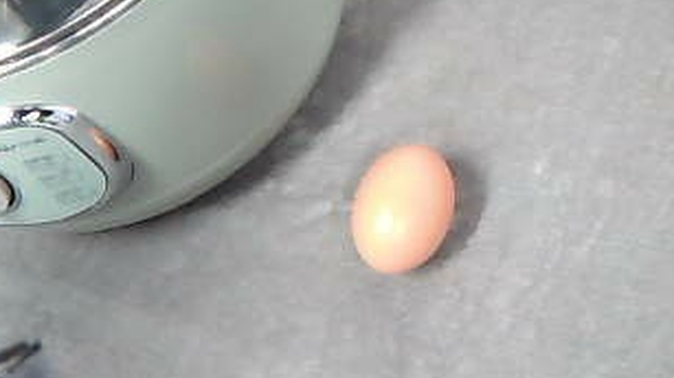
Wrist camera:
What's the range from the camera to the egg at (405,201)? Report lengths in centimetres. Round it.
41 cm
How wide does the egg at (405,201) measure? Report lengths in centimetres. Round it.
4 cm
